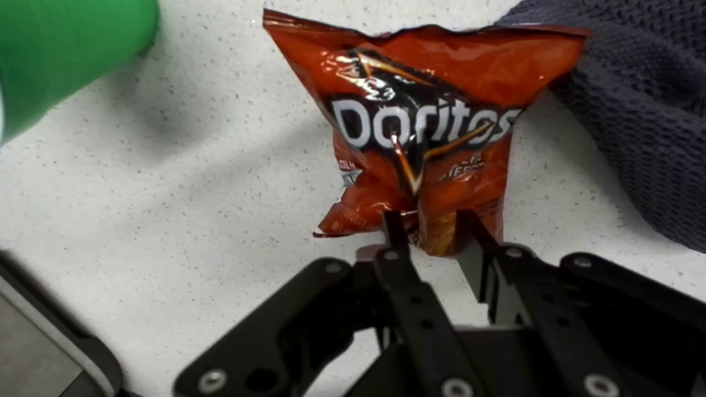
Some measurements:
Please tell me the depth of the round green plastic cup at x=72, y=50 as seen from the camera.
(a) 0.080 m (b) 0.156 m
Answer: b
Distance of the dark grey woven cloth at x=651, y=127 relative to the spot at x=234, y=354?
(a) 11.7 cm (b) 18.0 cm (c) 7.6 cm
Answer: b
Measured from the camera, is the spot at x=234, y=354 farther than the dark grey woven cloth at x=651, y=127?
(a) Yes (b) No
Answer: b
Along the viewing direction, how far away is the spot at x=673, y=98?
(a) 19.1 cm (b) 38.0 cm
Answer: a
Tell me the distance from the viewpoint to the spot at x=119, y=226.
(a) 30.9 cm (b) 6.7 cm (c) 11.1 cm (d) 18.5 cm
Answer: a
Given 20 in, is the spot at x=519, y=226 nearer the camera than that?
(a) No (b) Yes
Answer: b
